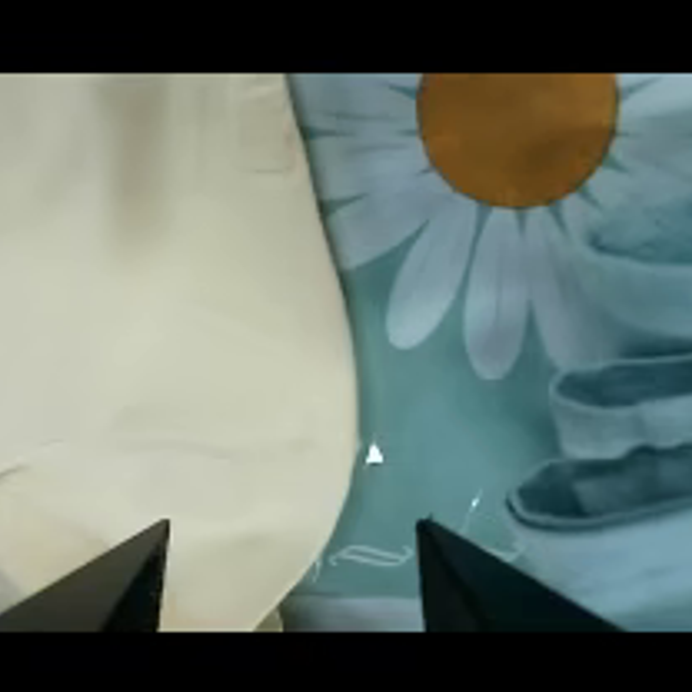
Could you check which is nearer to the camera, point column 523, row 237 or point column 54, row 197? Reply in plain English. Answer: Point column 523, row 237 is closer to the camera.
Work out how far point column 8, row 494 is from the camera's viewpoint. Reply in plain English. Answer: It's about 29.4 centimeters away.
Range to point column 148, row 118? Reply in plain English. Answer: The depth is 19.0 centimeters.
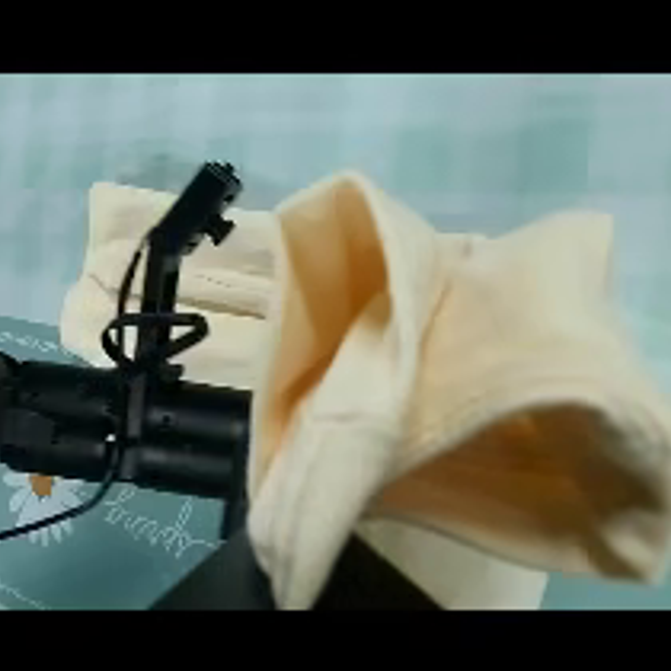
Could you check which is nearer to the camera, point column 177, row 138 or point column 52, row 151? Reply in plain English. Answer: Point column 177, row 138 is closer to the camera.
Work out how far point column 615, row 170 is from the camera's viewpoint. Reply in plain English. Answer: It's about 37.5 centimeters away.
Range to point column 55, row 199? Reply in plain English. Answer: The depth is 63.2 centimeters.
